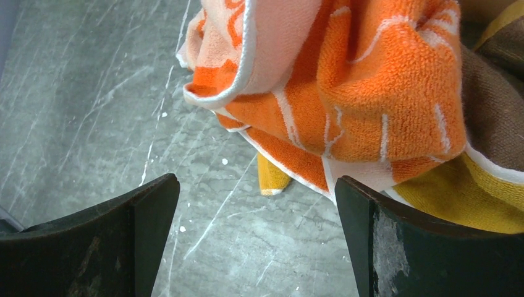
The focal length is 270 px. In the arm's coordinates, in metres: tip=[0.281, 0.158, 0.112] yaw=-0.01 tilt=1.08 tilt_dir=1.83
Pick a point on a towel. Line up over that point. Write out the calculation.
Towel: pixel (328, 75)
Going straight down, the gripper lands at: (309, 182)
Offset right in the image: about 0.043 m
Offset up in the image: about 0.050 m
Image right, in the arm's axes = (cos(yaw), sin(yaw)) = (cos(-0.01), sin(-0.01)) = (1.000, -0.010)
Image up, in the arm's axes = (-sin(yaw), cos(yaw)) = (0.010, 1.000)
Move = offset right * image right + offset up * image up = 0.043 * (1.000, -0.010) + 0.050 * (0.010, 1.000) = (0.043, 0.050) m
Target = tip + move = (0.281, 0.158) + (0.043, 0.050) = (0.324, 0.208) m
Distance to move = sqrt(0.043^2 + 0.050^2) = 0.066 m
Already lined up (within 0.02 m)? 0.066 >= 0.02, so no
